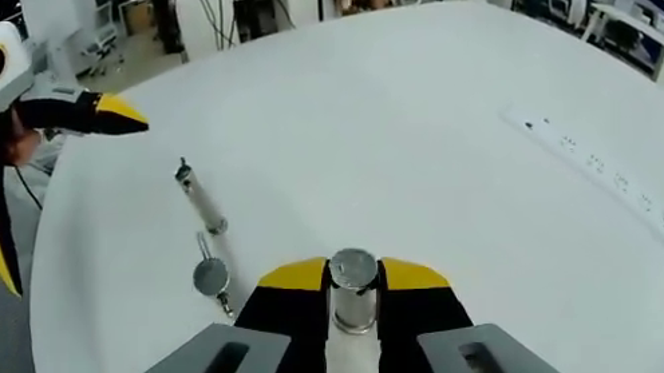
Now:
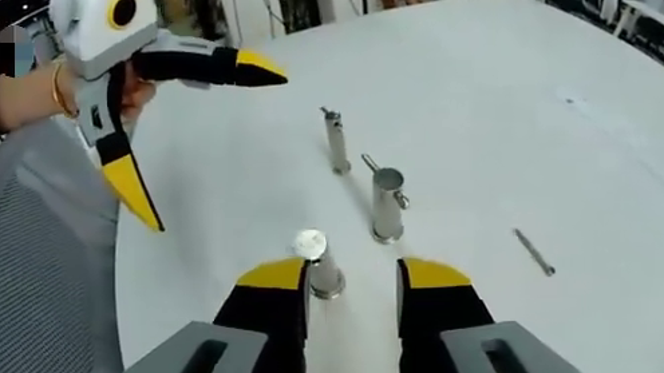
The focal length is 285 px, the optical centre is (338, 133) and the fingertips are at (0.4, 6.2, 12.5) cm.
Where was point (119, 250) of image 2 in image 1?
[33, 297]
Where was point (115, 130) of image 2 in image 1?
out of view
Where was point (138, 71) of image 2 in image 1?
[21, 119]
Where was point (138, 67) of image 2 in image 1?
[21, 115]
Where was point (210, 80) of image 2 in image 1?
[79, 129]
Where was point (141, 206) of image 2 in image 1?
[1, 270]
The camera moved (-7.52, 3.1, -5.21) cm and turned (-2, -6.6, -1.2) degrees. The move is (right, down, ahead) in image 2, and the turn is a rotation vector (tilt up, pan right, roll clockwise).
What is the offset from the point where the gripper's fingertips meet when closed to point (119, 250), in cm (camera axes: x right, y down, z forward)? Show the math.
Match in image 1: (33, 297)
Lens distortion: too large to triangulate
Depth ≈ 20.4 cm
Right of the camera ≈ -22.1 cm
Down from the camera ≈ 11.8 cm
From the fingertips = (right, down, depth) - fingertips = (-22.1, 11.8, 20.4) - (0.4, 6.2, 12.5) = (-22.5, 5.6, 7.9) cm
Would closing now pinch that exact spot? no
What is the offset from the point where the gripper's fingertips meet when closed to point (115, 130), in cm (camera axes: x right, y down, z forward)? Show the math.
Match in image 1: out of view, so can't triangulate
Depth ≈ 14.4 cm
Right of the camera ≈ -14.6 cm
Down from the camera ≈ -0.2 cm
From the fingertips = (right, down, depth) - fingertips = (-14.6, -0.2, 14.4) - (0.4, 6.2, 12.5) = (-15.0, -6.4, 1.9) cm
Would closing now pinch that exact spot? no
